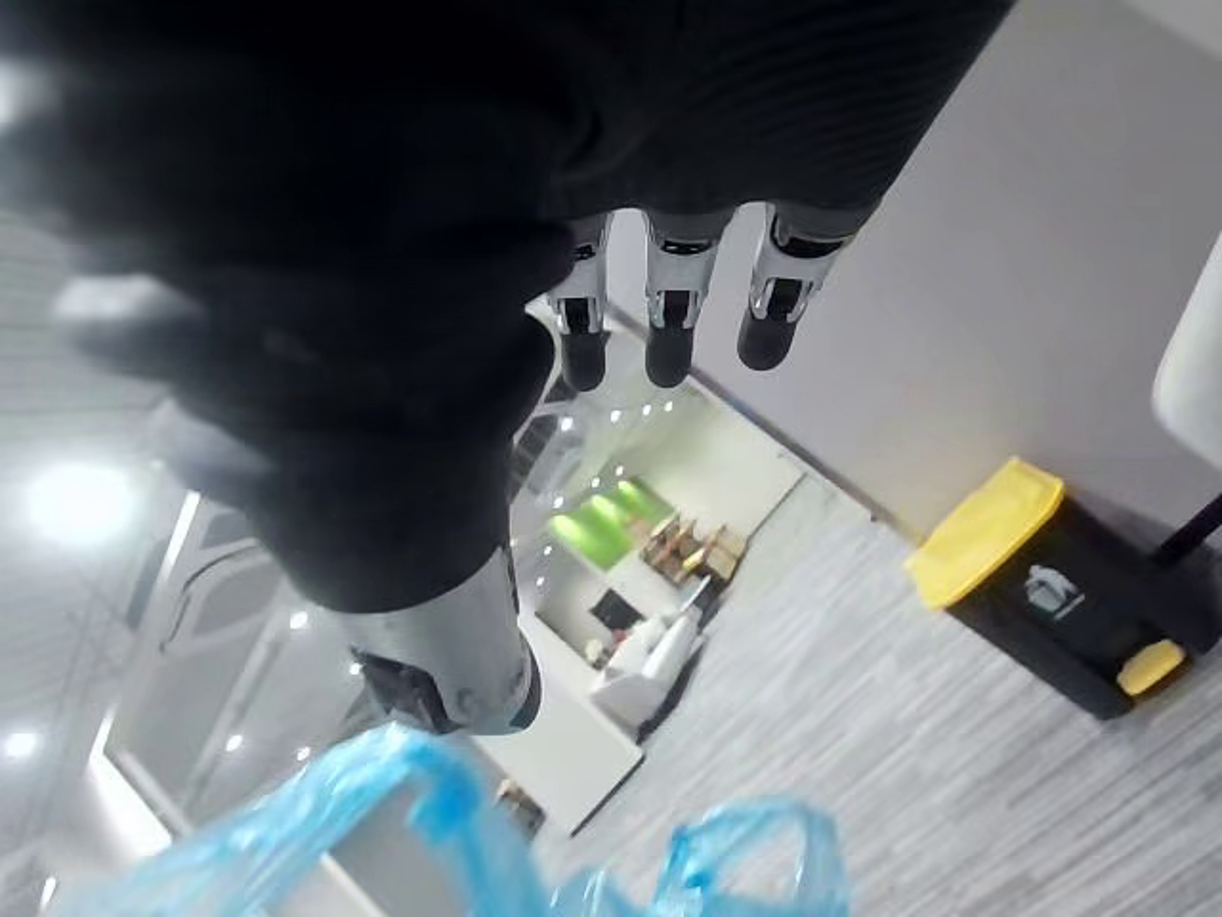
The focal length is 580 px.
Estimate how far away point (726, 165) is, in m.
0.076
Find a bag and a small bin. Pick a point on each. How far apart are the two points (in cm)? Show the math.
Bag: pixel (235, 868), depth ≈ 18.3 cm
Small bin: pixel (1020, 562), depth ≈ 113.2 cm
Difference in the image plane ≈ 93.9 cm
Depth difference = 113.2 − 18.3 = 94.9 cm
Straight-line distance = √(difference in the image plane² + depth difference²) = √(93.9² + 94.9²) = 133.5 cm
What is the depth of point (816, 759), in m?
2.100
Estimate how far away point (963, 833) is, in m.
1.260
